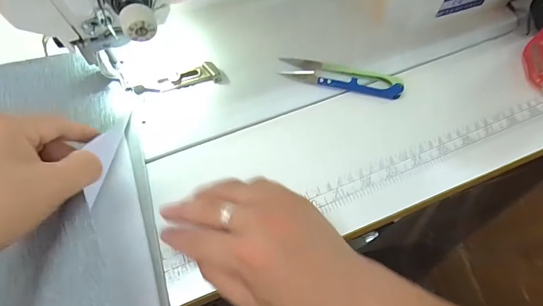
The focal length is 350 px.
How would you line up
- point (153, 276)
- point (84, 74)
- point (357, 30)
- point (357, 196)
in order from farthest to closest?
1. point (357, 30)
2. point (84, 74)
3. point (357, 196)
4. point (153, 276)

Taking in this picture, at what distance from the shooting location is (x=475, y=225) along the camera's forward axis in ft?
1.536

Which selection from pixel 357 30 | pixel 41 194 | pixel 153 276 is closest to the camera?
pixel 41 194

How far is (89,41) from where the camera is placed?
25.9cm

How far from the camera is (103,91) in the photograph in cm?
32.3

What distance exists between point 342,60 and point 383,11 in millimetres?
63

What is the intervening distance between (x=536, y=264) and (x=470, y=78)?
22.3cm

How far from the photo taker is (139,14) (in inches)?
8.02

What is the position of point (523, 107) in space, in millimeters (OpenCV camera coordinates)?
(229, -41, 314)

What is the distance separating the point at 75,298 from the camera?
0.639 feet

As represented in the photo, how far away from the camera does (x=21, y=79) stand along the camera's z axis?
0.323 m

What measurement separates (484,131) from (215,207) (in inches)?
9.71

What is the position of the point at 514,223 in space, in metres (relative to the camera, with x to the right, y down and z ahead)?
(0.290, 0.084, 0.413)

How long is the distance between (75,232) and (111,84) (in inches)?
6.34

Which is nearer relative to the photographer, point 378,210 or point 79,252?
point 79,252

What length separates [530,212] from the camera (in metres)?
0.394

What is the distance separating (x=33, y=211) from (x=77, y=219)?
1.08 inches

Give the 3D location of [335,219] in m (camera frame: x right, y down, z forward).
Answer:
(0.089, 0.094, 0.489)

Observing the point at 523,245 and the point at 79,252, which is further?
the point at 523,245

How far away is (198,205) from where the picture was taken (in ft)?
0.780

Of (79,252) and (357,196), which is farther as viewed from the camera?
(357,196)

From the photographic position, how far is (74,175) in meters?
0.220

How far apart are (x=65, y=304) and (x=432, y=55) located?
37.9 centimetres
